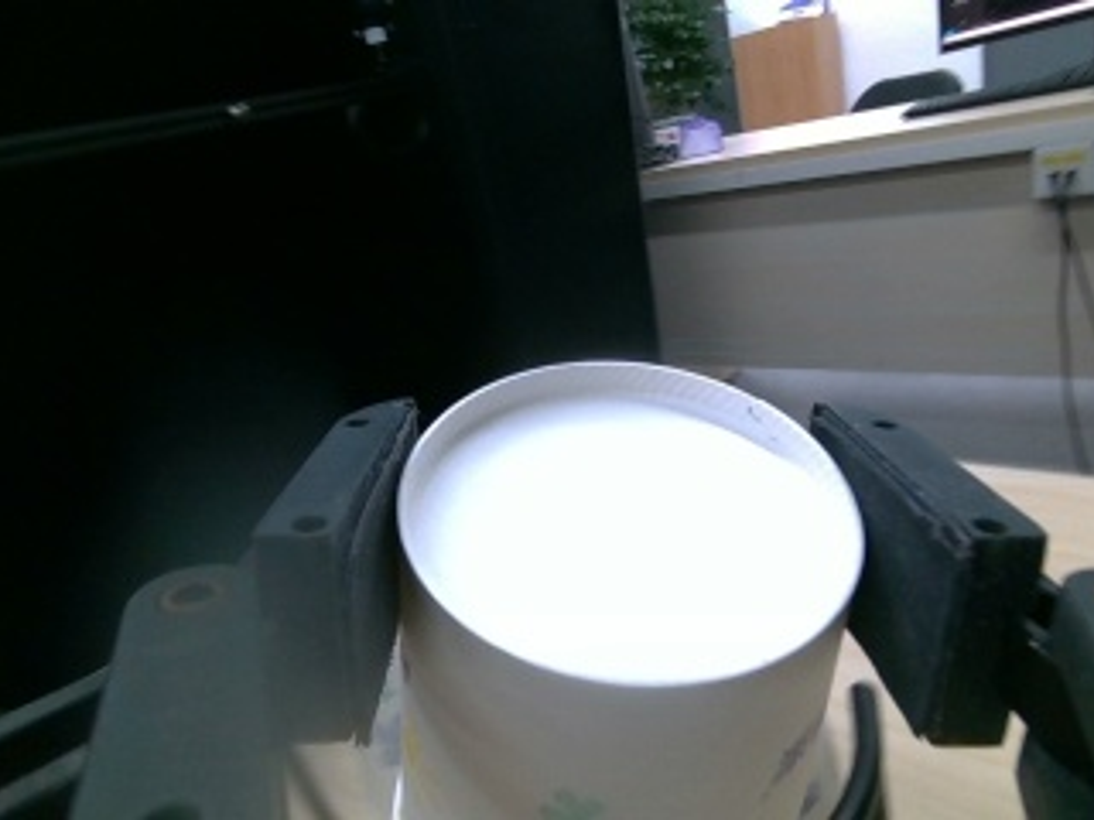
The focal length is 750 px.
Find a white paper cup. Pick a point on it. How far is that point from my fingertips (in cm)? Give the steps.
Where the fingertips would meet: at (604, 452), depth ≈ 11.2 cm
White paper cup: at (627, 599), depth ≈ 7.6 cm
Forward = object depth - fingertip depth = 7.6 - 11.2 = -3.6 cm
Right of the fingertips ≈ 0.0 cm
Down from the fingertips ≈ 1.3 cm
Distance = √(forward² + right² + down²) = √((-3.6)² + 0.0² + 1.3²) = 3.8 cm
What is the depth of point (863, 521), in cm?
8.7
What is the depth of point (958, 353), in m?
1.442
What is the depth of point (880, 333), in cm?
151.7
